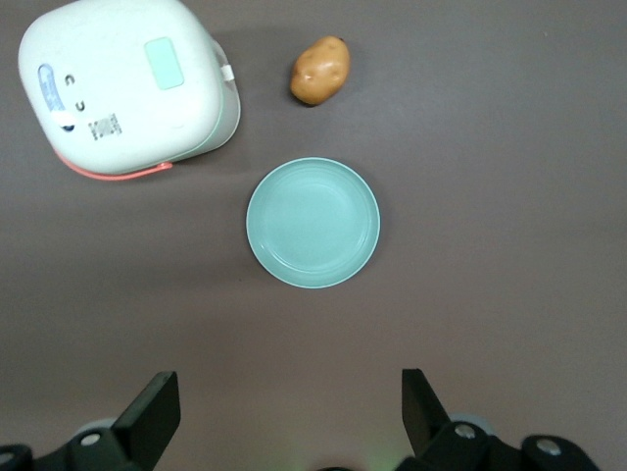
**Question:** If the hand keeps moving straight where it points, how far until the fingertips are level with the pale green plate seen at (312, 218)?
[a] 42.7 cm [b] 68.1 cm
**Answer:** a

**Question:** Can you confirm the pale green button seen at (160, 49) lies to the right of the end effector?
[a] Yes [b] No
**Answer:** b

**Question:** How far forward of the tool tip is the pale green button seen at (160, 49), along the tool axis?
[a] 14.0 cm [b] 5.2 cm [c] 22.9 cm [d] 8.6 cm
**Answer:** c

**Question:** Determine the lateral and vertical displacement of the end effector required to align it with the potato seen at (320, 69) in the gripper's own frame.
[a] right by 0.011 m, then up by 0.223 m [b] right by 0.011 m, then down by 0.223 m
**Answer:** a

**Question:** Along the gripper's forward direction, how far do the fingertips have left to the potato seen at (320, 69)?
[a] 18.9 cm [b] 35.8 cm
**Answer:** b

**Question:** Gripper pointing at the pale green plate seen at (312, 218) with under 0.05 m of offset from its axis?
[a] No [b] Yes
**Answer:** b

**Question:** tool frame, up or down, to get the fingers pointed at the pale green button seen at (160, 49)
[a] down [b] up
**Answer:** b

